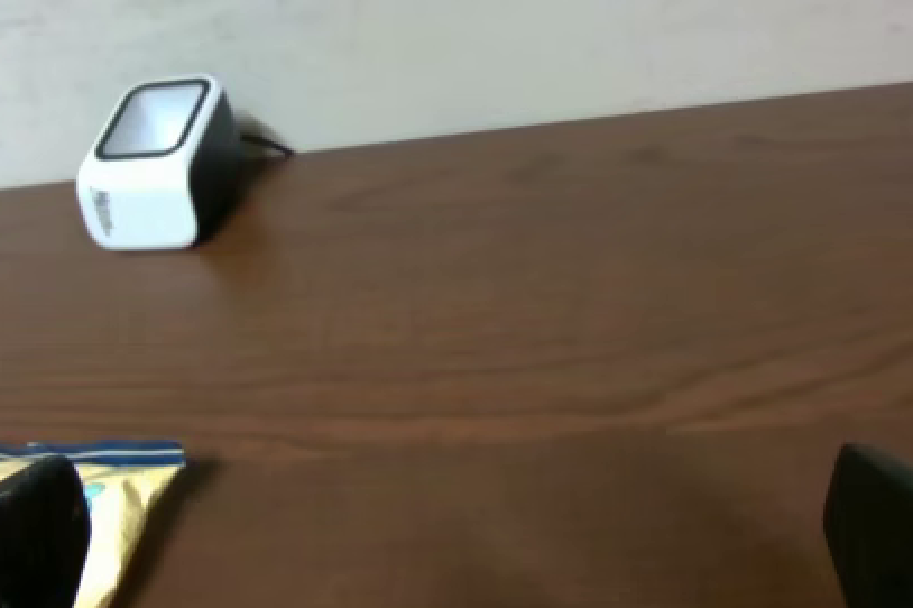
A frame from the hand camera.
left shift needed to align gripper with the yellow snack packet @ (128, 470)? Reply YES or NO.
YES

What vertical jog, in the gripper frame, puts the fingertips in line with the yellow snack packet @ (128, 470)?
Down by 13.5 centimeters

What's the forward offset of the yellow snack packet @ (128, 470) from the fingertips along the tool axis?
Approximately 16.5 centimeters

